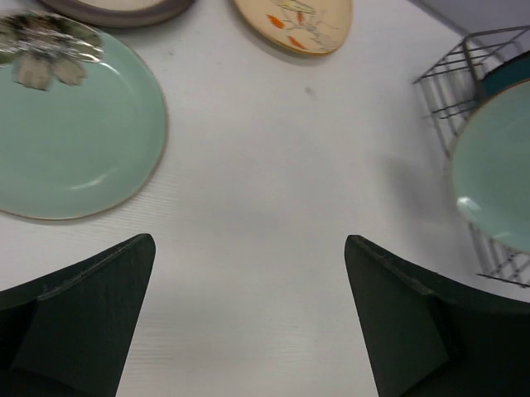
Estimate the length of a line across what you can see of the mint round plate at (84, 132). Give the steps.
Actual size ≈ 18.6 cm
Edges: (83, 25), (83, 216)
Apparent size = 216 - 25 = 191 px
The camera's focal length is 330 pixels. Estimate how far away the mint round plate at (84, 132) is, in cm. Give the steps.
Depth = focal length * actual size / apparent size = 330 * 18.6 / 191 = 32.1 cm
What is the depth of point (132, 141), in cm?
33.8
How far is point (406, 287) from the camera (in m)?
0.088
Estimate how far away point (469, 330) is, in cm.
6.2
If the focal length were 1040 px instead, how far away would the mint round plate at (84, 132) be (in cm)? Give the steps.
Depth = focal length * actual size / apparent size = 1040 * 18.6 / 191 = 101.3 cm
